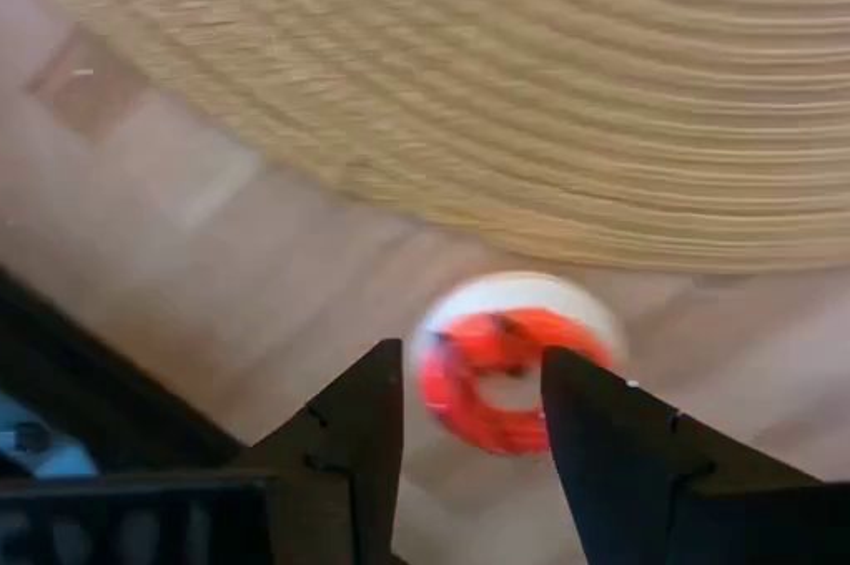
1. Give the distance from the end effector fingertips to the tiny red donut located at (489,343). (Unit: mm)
Roughly 25 mm.
